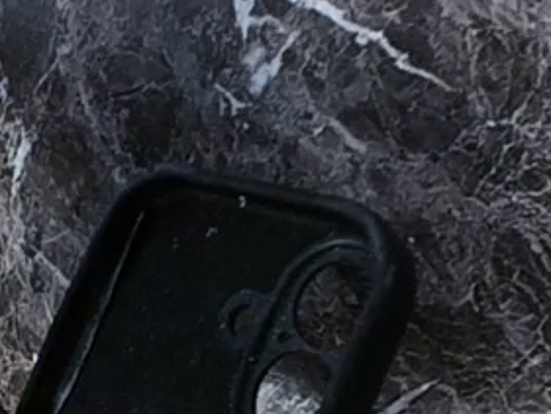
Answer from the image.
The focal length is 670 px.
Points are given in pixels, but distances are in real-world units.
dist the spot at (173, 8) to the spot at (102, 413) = 184 mm.
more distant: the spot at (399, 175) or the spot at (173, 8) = The spot at (173, 8).
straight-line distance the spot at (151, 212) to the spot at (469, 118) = 117 mm.
